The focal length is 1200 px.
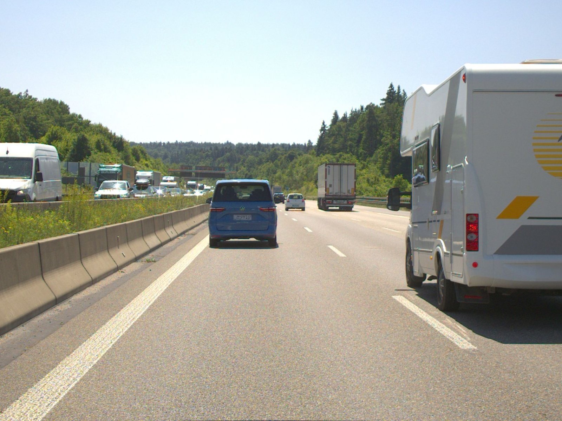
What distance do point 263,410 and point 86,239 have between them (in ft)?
37.3

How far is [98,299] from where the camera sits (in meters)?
16.7

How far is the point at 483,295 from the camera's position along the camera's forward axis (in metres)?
13.1

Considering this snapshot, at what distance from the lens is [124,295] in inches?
677

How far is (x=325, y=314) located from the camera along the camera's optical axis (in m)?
14.6

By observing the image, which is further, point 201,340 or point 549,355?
point 201,340

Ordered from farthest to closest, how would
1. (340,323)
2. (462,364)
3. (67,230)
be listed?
1. (67,230)
2. (340,323)
3. (462,364)

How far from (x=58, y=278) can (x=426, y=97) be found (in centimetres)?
591

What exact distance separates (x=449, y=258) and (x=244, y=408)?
7437 millimetres

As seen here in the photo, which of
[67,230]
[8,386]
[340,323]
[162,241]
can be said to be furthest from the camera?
[162,241]

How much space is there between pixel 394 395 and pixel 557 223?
3830 mm

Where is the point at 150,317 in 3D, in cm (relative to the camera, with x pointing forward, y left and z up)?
(1416, 154, -125)

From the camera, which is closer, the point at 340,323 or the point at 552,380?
the point at 552,380

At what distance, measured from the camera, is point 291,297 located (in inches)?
661

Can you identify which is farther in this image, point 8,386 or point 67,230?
point 67,230

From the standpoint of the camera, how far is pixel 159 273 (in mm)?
21464

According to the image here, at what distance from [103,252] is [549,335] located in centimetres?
1015

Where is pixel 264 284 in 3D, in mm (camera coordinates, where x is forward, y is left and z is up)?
(19004, 257, -1158)

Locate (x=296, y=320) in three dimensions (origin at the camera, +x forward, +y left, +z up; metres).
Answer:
(13.94, -0.18, -1.26)

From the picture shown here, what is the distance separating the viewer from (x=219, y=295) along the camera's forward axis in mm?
17217

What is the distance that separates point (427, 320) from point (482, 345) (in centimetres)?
228

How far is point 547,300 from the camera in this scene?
13.4 metres

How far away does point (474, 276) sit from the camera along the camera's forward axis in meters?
13.6
